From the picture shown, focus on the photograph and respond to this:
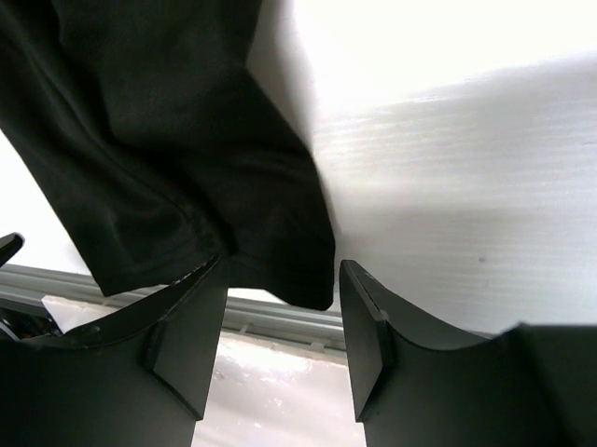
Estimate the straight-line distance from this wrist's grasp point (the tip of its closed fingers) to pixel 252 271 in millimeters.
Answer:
53

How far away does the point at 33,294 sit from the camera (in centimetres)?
36.7

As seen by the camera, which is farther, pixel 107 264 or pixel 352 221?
pixel 107 264

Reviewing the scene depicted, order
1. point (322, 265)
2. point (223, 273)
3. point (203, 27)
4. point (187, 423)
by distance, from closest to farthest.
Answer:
point (187, 423) < point (203, 27) < point (223, 273) < point (322, 265)

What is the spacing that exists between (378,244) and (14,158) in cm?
25.5

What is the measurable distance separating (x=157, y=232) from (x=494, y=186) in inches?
6.59

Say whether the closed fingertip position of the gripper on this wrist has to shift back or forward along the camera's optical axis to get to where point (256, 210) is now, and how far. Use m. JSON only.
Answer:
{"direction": "forward", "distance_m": 0.025}

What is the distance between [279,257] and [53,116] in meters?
0.14

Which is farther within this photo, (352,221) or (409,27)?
(352,221)

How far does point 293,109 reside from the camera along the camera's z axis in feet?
0.48

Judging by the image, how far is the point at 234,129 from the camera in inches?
5.60

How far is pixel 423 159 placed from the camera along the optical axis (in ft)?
0.45

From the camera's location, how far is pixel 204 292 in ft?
0.39

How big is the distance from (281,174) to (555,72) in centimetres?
10.0

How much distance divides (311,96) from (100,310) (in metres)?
0.26

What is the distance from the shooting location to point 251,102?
0.13 metres

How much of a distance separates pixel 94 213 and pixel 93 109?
76 mm

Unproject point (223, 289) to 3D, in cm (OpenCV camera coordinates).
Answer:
(-3.1, 2.5, 15.0)

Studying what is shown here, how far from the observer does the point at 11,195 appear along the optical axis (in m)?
0.28

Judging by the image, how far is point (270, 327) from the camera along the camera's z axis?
0.770ft

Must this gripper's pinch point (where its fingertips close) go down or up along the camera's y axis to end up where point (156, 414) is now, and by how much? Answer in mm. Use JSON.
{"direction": "down", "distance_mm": 25}

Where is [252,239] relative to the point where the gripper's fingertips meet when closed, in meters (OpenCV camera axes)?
(-0.017, -0.011, 0.036)

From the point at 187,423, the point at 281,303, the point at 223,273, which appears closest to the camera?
the point at 187,423

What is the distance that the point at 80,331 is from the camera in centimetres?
7.7

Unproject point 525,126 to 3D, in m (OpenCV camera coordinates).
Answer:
(0.073, -0.033, 0.117)

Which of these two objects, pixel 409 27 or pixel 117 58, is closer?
pixel 409 27

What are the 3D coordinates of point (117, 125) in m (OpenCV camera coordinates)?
(-0.081, -0.047, 0.162)
